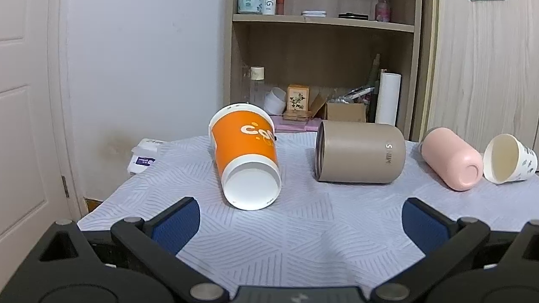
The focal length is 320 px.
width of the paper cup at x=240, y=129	0.066 m
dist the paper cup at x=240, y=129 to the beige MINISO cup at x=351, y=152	0.130 m
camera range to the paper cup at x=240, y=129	0.357 m
